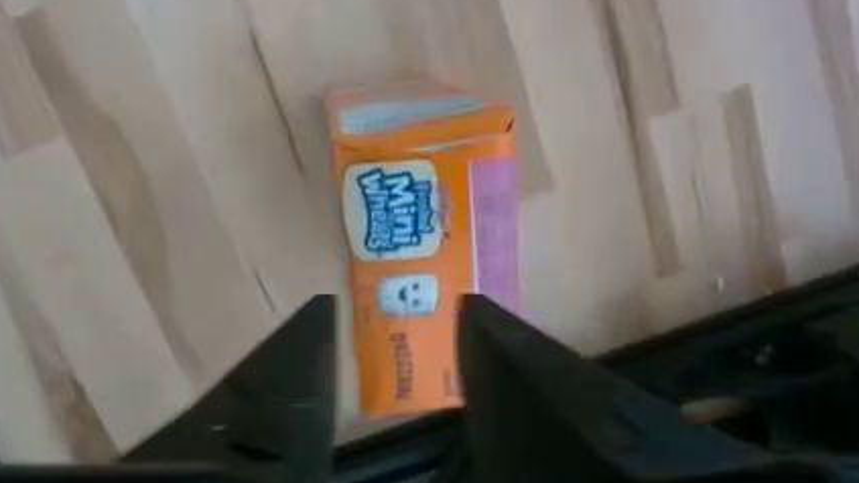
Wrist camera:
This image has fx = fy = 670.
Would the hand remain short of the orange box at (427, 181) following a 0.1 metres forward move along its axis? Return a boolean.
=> False
